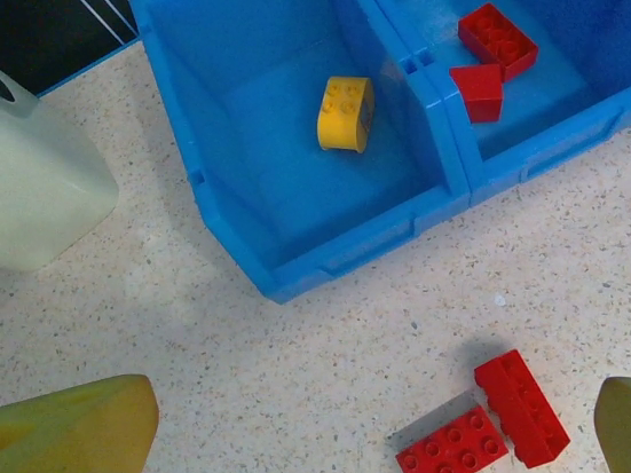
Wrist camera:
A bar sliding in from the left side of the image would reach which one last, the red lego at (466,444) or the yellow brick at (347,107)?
The red lego

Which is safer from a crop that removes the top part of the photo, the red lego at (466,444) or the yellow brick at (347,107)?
The red lego

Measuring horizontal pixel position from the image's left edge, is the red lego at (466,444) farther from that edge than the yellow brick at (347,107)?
Yes

